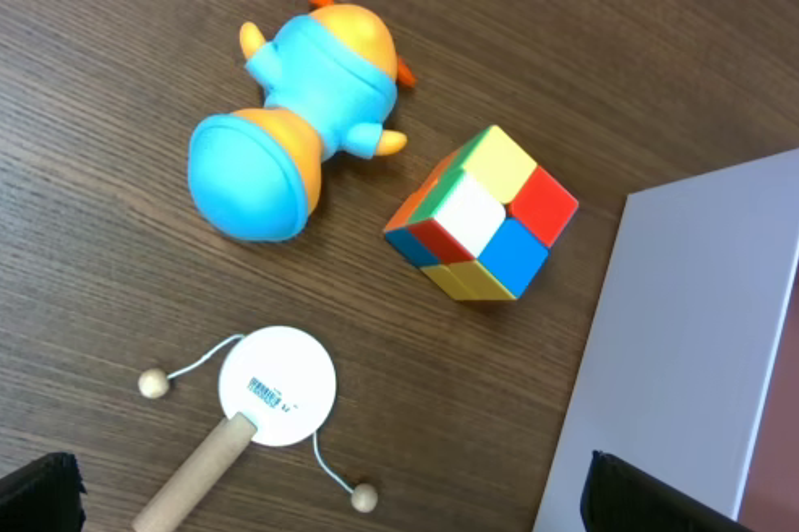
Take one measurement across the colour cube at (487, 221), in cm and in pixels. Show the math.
Actual span ≈ 6.6 cm
Edge pixels: (434, 281), (537, 165)
Span in the image = √((537 − 434)² + (281 − 165)²) = 155 px
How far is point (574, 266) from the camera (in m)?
0.274
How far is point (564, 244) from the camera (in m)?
0.273
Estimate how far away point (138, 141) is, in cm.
22.0
